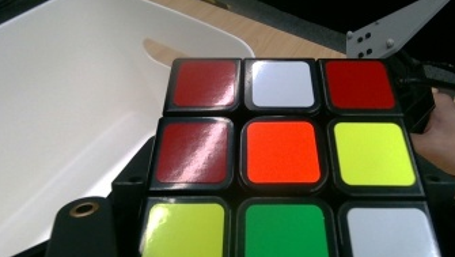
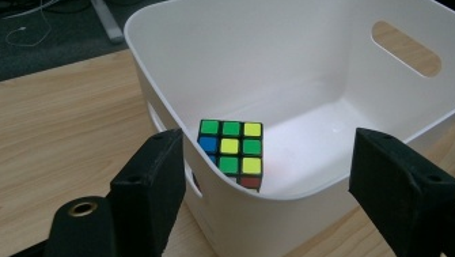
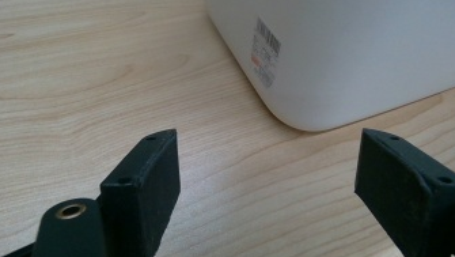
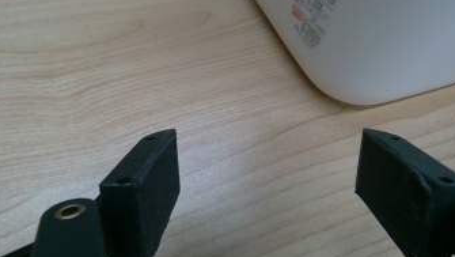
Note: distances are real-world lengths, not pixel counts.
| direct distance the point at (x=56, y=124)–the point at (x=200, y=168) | 7cm |
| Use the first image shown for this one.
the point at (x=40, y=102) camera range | 26cm |
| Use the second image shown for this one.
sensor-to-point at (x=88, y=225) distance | 6cm |
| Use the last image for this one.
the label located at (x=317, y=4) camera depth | 13cm |
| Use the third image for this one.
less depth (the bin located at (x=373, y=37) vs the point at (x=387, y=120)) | The bin located at (x=373, y=37) |
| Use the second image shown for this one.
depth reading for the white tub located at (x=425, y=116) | 29cm |
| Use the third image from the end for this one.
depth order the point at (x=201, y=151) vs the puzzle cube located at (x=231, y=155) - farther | The puzzle cube located at (x=231, y=155) |
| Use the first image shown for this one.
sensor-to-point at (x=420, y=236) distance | 6cm |
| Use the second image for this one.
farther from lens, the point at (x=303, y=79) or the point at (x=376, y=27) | The point at (x=376, y=27) |
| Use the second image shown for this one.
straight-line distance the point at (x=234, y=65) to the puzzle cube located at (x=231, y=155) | 11cm |
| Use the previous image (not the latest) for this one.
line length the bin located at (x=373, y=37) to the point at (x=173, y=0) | 20cm |
